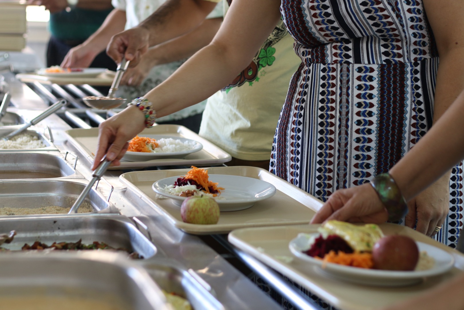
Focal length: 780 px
From the camera's viewpoint, the closer of the metal serving ladle at x=90, y=184 and the white ceramic plate at x=373, y=273 is the white ceramic plate.
From the camera's viewpoint, the closer of the beige cafeteria tray at x=250, y=217 and the plate with beet salad at x=369, y=255 is the plate with beet salad.
In real life, the white ceramic plate at x=373, y=273 is about 24 cm long.
Looking through the camera, the plate with grated carrot at x=214, y=189 is about 163 cm away.
A string stretched from the plate with beet salad at x=369, y=255 to the metal serving ladle at x=90, y=184 would measure 67 cm.
